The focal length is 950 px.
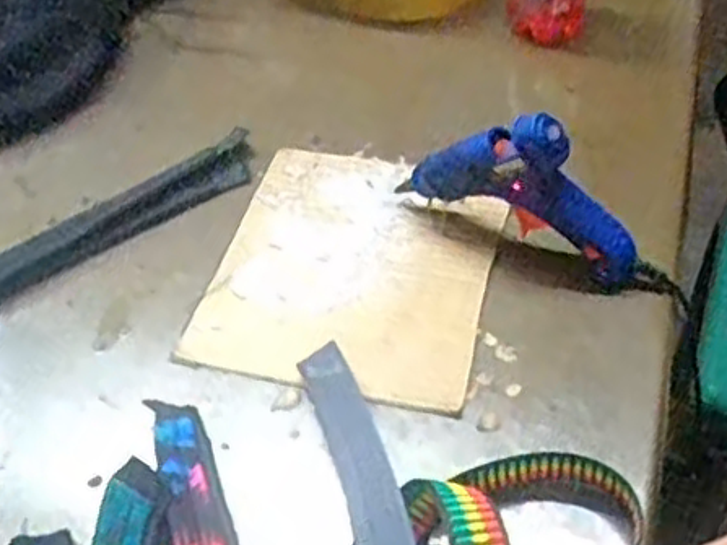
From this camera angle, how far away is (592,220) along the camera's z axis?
508 millimetres

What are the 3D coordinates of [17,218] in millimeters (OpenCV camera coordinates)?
(-220, -34, 613)

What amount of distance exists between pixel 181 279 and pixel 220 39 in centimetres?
23.5

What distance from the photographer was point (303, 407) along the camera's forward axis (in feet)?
1.62

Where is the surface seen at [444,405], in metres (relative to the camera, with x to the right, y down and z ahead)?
(0.042, 0.069, 0.491)

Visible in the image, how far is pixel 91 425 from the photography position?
50.9cm

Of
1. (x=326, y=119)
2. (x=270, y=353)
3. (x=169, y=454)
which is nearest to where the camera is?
(x=169, y=454)

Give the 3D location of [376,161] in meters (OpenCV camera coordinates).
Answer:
(0.008, -0.070, 0.603)

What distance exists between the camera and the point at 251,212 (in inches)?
23.40

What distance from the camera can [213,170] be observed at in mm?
613

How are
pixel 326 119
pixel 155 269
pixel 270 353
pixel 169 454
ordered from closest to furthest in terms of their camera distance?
pixel 169 454 → pixel 270 353 → pixel 155 269 → pixel 326 119

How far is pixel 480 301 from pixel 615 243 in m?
0.08

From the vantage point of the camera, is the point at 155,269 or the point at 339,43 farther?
the point at 339,43

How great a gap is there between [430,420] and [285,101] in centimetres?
28.5

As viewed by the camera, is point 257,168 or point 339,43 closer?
point 257,168

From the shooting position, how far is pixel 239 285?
1.836ft

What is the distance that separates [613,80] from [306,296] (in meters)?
0.28

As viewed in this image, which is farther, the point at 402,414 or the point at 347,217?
the point at 347,217

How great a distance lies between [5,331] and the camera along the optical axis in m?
0.54

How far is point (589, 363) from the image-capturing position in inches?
19.32

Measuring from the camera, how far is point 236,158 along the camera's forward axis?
62.1 cm

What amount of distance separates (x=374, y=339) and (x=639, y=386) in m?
0.14

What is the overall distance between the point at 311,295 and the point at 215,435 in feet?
0.33
